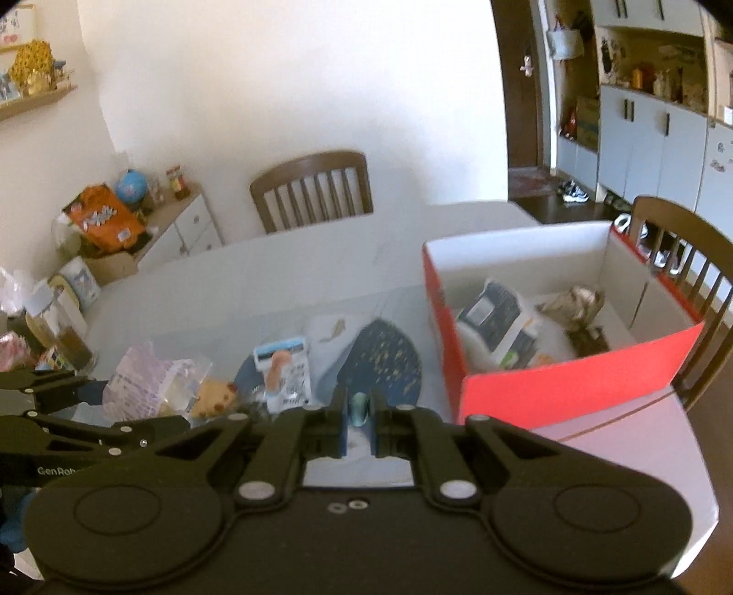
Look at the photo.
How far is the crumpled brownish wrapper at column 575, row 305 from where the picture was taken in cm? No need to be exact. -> 36 cm
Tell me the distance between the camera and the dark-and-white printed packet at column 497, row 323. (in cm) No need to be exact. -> 35 cm
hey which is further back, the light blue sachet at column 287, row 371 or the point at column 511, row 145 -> the point at column 511, row 145
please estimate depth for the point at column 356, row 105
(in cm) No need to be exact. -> 111 cm
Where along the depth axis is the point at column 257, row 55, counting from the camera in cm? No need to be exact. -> 95 cm
